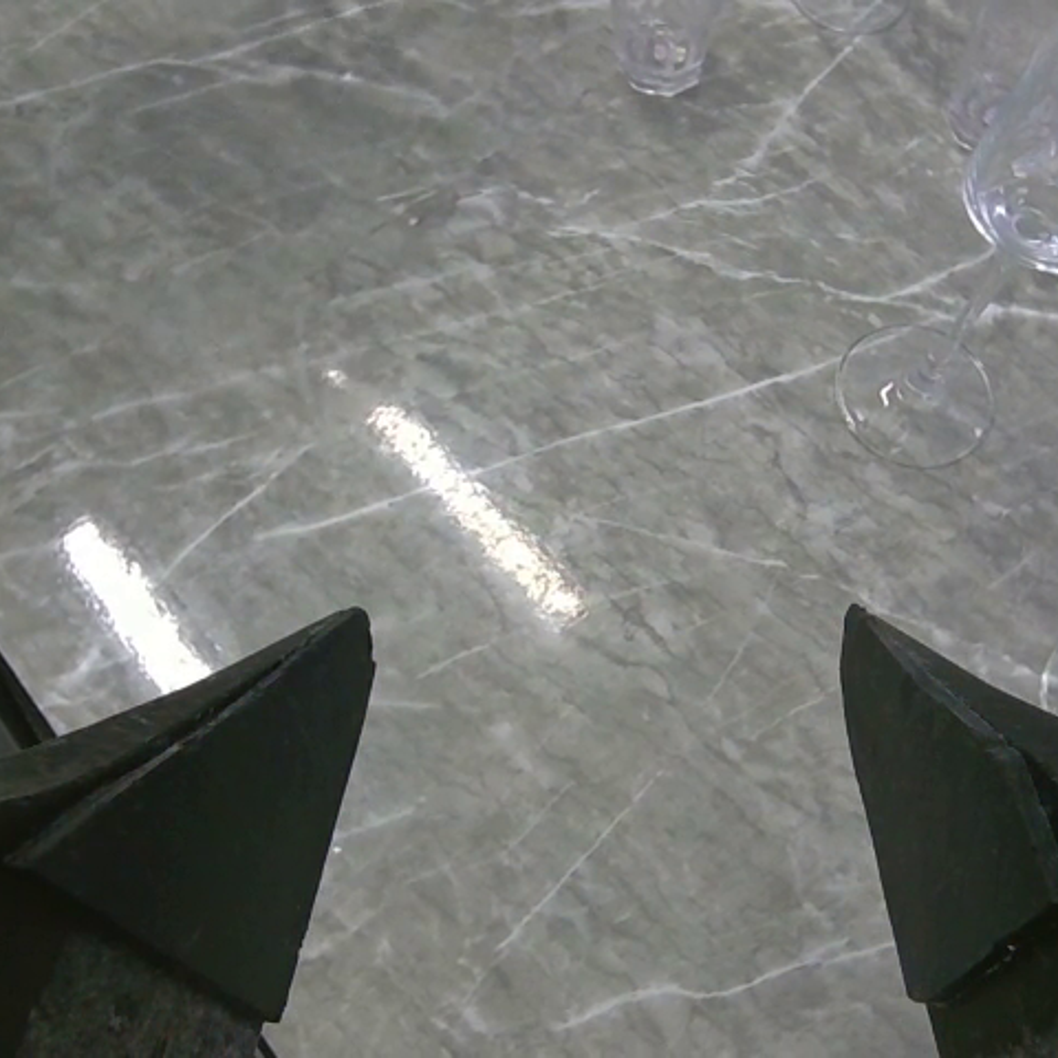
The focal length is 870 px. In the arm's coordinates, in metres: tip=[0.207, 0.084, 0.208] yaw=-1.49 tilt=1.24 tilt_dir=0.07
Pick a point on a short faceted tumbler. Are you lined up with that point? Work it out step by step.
Short faceted tumbler: at (662, 65)
Spot straight below the gripper: (608, 757)
Offset right in the image ≈ 0.025 m
Offset up in the image ≈ 0.364 m
Image right, in the arm's axes = (cos(yaw), sin(yaw)) = (cos(-1.49), sin(-1.49)) = (0.081, -0.997)
Image up, in the arm's axes = (-sin(yaw), cos(yaw)) = (0.997, 0.081)
Move = offset right * image right + offset up * image up = 0.025 * (0.081, -0.997) + 0.364 * (0.997, 0.081) = (0.365, 0.005) m
Goal = tip + move = (0.207, 0.084) + (0.365, 0.005) = (0.572, 0.089) m
Length of the move = sqrt(0.365^2 + 0.005^2) = 0.365 m
Lined up (within 0.02 m)? 0.365 >= 0.02, so no
